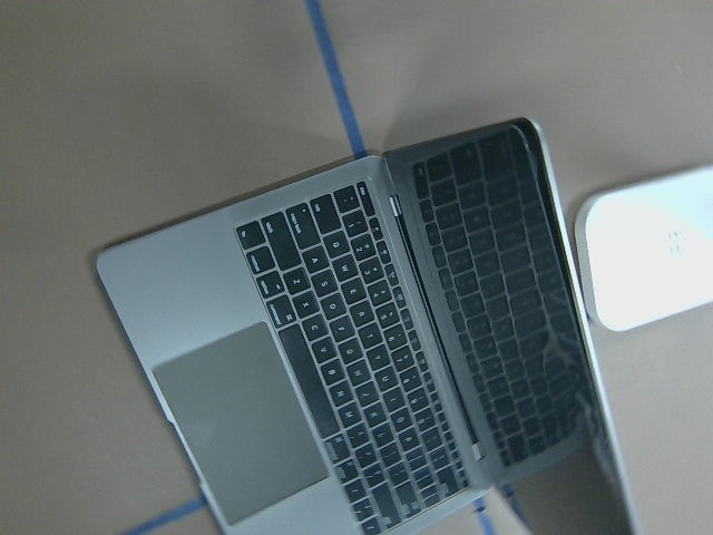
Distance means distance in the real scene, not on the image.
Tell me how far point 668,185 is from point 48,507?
556 mm

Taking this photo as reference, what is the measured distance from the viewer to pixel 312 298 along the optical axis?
390 millimetres

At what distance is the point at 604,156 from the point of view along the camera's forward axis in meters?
0.45

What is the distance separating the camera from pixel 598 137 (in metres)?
0.45

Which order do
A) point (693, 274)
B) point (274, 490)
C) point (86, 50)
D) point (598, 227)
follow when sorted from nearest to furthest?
point (86, 50), point (274, 490), point (598, 227), point (693, 274)

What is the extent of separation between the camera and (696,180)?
46.4 centimetres

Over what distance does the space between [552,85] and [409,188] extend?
0.535ft

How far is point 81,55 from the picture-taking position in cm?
33.2

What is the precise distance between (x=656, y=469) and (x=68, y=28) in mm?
623

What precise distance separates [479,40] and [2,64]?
0.33m

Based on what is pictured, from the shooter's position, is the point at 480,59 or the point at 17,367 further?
the point at 480,59

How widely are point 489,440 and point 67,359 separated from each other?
0.33 m

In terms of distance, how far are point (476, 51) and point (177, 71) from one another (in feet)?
0.73

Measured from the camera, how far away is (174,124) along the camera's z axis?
35.2 cm

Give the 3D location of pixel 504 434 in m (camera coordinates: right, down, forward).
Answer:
(0.116, 0.129, 0.410)

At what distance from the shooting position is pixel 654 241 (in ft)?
1.51

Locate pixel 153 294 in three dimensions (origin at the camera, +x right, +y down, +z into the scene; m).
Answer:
(-0.141, 0.017, 0.360)

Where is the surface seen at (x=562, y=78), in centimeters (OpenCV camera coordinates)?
(16.9, -15.9, 42.8)

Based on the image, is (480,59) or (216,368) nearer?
(216,368)

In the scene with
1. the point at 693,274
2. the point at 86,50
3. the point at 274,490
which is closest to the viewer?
the point at 86,50

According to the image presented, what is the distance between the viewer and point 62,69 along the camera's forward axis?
33.0 cm

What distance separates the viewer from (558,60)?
16.72 inches

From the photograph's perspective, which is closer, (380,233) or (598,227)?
(380,233)
